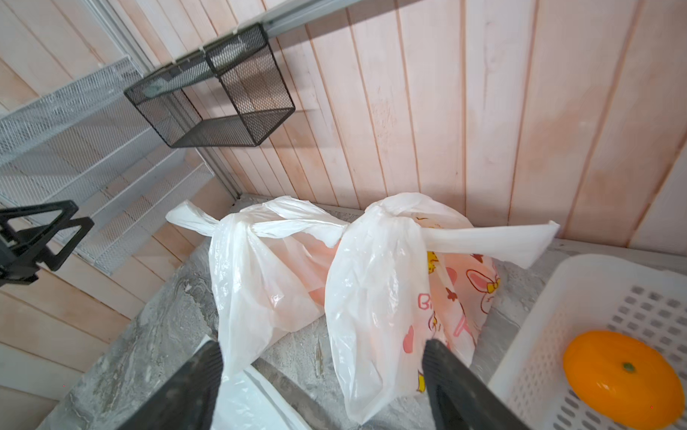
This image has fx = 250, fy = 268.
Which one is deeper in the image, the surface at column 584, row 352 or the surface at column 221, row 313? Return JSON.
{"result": "surface at column 221, row 313"}
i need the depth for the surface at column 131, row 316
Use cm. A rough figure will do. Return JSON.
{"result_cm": 66}
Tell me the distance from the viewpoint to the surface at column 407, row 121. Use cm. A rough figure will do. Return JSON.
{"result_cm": 43}
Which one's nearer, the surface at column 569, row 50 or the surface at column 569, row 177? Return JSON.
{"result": "surface at column 569, row 50"}
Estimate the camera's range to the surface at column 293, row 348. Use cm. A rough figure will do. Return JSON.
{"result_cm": 42}
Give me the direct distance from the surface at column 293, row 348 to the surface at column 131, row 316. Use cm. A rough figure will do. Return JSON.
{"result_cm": 56}
